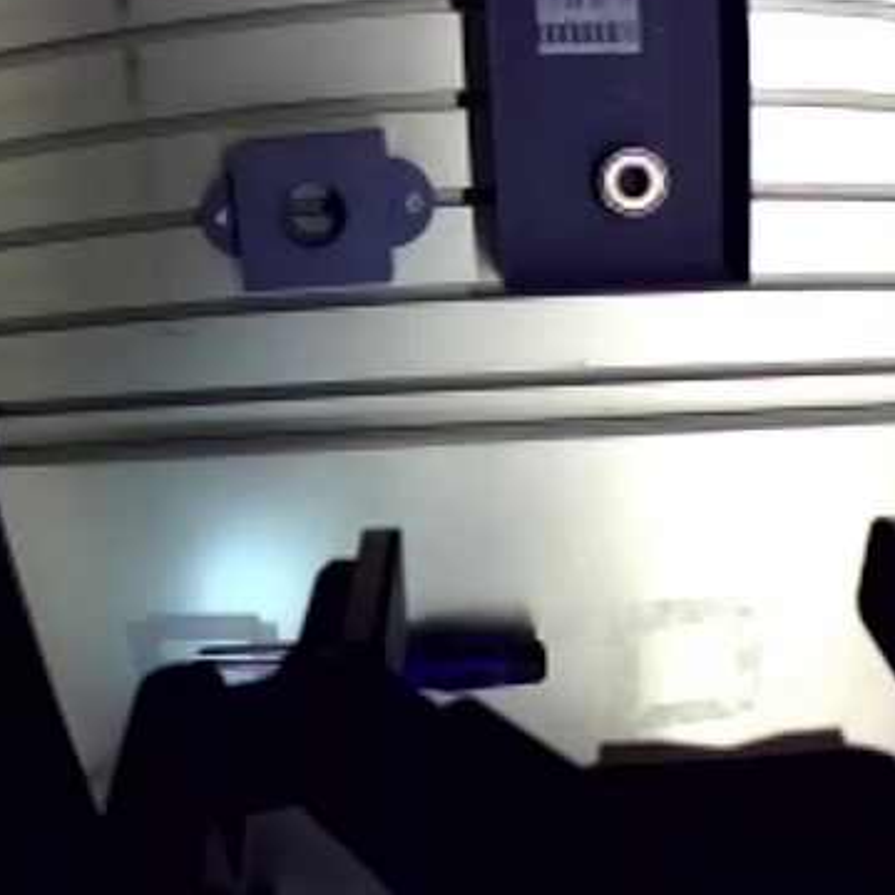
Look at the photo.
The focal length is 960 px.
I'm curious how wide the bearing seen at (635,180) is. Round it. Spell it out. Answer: Four centimetres
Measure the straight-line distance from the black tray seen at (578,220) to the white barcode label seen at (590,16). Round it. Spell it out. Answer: Ten centimetres
